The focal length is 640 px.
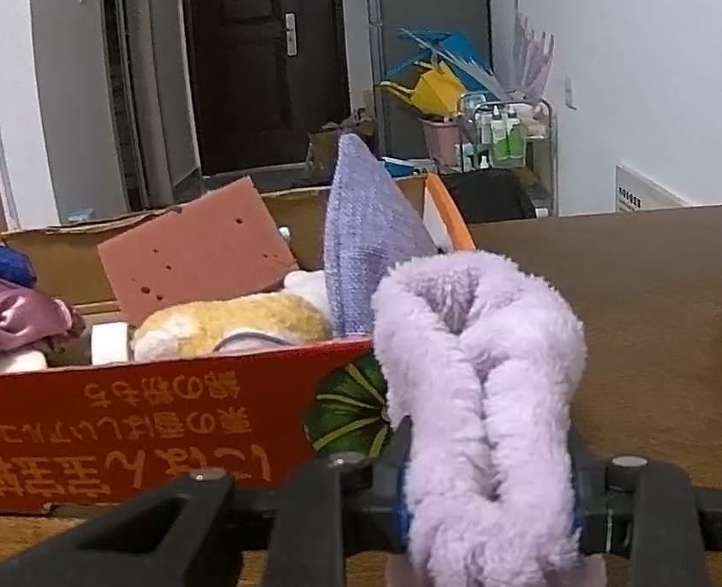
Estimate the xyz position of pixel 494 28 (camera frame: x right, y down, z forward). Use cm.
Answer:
(55.5, -117.2, 262.1)

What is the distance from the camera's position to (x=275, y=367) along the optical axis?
0.207 metres

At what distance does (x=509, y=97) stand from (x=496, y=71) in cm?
56.3

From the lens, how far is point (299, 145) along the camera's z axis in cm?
472.3

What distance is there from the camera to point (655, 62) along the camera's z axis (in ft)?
3.622

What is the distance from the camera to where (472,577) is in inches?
3.53

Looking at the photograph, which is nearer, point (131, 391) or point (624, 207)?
point (131, 391)

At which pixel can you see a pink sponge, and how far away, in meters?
(199,255), 0.346 meters

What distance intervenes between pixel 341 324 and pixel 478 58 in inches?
98.50

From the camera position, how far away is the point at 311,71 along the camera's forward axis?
4496mm

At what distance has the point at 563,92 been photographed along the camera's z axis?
5.719 feet

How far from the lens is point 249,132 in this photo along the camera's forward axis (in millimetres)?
4659

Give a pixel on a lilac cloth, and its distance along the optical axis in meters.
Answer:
(362, 233), 0.264 meters

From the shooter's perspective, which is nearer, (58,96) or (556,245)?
(556,245)

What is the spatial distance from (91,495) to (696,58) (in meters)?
1.090

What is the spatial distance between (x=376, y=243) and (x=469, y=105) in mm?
2039

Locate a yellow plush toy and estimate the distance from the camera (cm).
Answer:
[229,328], 26.1 cm

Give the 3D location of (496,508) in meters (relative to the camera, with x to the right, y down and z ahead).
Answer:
(0.021, 0.034, 0.096)

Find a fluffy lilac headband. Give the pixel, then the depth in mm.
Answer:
(483, 401), 117 mm

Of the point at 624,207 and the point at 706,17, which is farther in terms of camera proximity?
the point at 624,207

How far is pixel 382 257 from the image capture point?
26.2 cm
